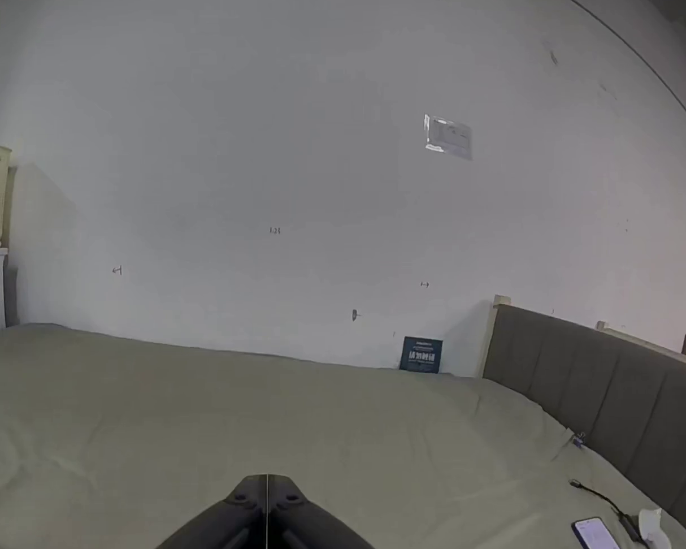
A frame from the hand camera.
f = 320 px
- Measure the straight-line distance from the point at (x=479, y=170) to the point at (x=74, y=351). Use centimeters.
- approx 168.8 cm
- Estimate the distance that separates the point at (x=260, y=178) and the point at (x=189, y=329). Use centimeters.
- I'd say 64.8 cm.
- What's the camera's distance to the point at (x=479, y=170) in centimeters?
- It's about 130.8 cm away.
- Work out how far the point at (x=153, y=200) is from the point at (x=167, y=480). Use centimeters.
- Around 108.4 cm, point to point.
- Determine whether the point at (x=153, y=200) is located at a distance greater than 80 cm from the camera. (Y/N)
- Y.
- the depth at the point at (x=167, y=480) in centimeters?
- It's about 35.1 cm away.
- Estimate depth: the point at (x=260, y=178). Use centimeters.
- Maybe 117.1 cm.
